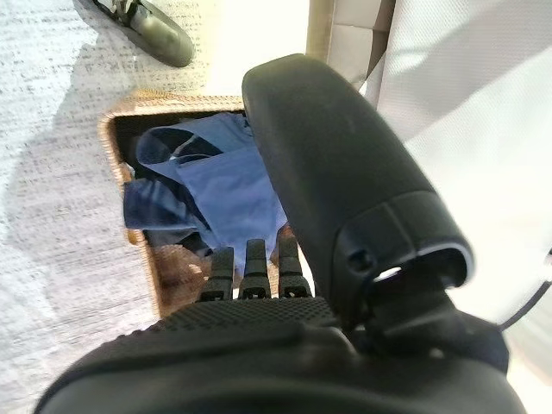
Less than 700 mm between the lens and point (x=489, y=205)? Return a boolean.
true

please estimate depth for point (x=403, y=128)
378 mm

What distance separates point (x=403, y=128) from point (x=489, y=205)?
183 mm

